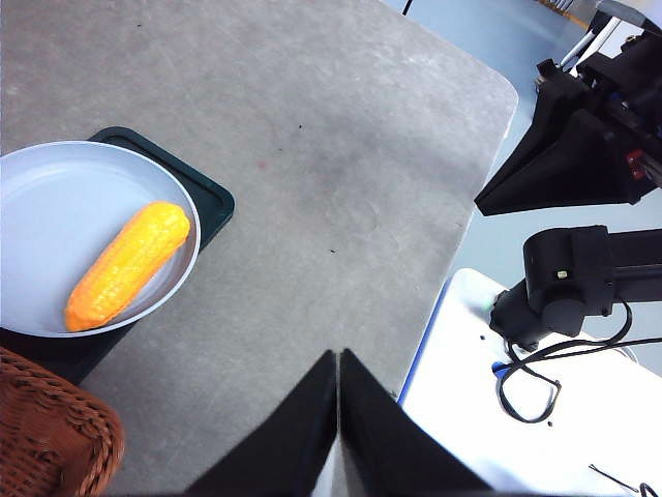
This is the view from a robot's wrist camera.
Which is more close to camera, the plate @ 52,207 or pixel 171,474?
pixel 171,474

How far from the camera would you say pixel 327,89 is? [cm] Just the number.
67.2

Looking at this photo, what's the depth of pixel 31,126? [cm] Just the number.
48.9

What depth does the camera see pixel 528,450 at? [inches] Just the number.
18.3

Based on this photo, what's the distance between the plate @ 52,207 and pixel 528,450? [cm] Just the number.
51.4

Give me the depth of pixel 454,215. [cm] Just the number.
61.5

